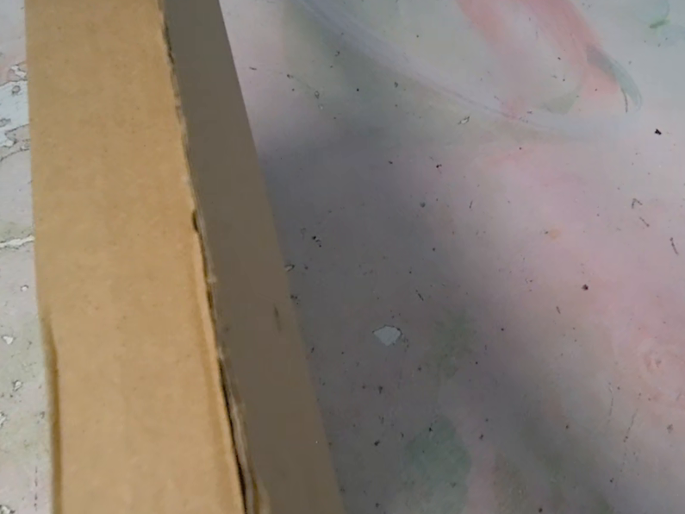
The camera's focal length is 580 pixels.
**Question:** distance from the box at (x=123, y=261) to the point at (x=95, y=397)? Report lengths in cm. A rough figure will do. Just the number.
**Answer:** 3

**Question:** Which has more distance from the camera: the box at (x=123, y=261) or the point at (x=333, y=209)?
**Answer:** point at (x=333, y=209)

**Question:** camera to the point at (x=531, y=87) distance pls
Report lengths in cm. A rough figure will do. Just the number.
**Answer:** 36

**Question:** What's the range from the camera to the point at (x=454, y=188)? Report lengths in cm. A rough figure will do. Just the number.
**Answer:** 32

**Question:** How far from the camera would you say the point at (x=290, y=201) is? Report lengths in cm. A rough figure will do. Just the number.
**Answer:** 32

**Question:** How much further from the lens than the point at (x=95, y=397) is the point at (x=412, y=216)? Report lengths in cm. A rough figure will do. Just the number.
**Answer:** 20

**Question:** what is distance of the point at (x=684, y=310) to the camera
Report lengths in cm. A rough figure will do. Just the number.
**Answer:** 29

